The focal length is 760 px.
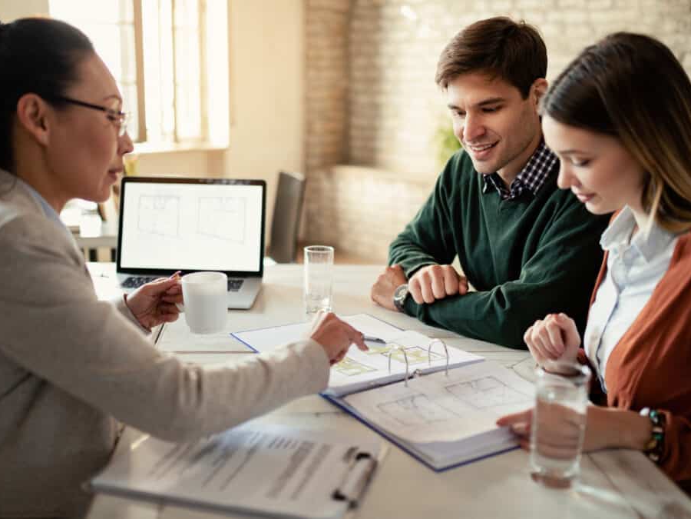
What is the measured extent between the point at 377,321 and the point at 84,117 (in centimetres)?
85

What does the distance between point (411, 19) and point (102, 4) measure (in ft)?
7.27

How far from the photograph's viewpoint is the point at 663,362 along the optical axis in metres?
1.19

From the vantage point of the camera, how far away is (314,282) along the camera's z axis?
183 cm

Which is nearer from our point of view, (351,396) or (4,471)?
(4,471)

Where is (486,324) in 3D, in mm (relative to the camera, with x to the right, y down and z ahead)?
(298, 136, 1608)

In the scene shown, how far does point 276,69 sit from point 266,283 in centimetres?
417

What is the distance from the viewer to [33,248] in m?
0.97

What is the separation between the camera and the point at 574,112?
122cm

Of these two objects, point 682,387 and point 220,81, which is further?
point 220,81

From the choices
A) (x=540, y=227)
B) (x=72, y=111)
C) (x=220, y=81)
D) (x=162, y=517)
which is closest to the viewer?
(x=162, y=517)

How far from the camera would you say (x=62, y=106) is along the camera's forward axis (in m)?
1.09

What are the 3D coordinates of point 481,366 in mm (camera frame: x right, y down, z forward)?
(254, 200, 1422)

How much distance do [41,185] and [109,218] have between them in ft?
7.30

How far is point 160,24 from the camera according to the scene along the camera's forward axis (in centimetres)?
532

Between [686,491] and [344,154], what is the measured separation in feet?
17.9

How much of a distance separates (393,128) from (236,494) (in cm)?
526

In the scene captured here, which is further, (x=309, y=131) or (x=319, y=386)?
(x=309, y=131)

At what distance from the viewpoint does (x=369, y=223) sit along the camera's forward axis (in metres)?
5.96

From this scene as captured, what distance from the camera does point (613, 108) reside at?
3.88 feet

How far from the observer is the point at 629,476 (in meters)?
1.05

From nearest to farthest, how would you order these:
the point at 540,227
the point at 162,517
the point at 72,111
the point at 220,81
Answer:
the point at 162,517
the point at 72,111
the point at 540,227
the point at 220,81

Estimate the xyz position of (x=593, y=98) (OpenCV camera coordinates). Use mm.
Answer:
(392, -255, 1207)
